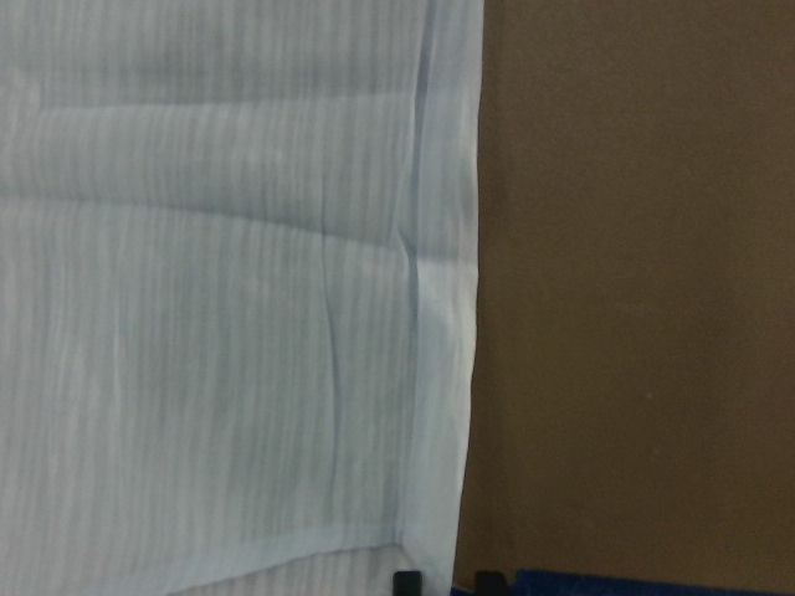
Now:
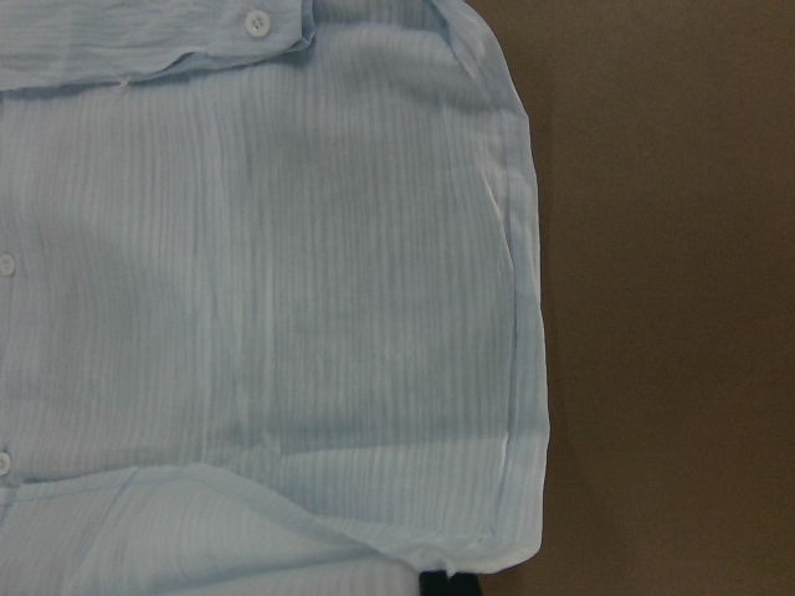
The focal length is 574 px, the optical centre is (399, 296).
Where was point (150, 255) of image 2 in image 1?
out of view
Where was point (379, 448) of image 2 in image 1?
[198, 103]
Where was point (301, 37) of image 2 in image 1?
out of view
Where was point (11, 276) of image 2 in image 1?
out of view
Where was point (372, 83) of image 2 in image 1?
out of view
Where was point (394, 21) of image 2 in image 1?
out of view
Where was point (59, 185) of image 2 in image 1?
out of view
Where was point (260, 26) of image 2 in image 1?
out of view
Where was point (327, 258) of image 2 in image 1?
out of view
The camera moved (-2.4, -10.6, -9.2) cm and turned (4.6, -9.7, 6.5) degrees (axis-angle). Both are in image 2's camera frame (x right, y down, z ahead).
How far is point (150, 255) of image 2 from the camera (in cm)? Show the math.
Match in image 1: out of view, so can't triangulate
Estimated depth ~ 29.8 cm
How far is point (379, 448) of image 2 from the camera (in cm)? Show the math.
Match in image 1: (198, 103)
Lens distortion: small
Corrected for the turn = (198, 103) rotated by (-4.6, 9.7, -6.5) degrees = (288, 177)
Parallax in y = 177 - 448 = -271 px
Pixels from centre = 177 - 296 = -119 px
Depth = (focal length * move down - pixels from centre * move ahead) / parallax = (574 * (-10.6) - (-119) * (-9.2)) / (-271) = (-6084.4 - 1094.8) / (-271) = -7179.2 / (-271) = 26.5 cm
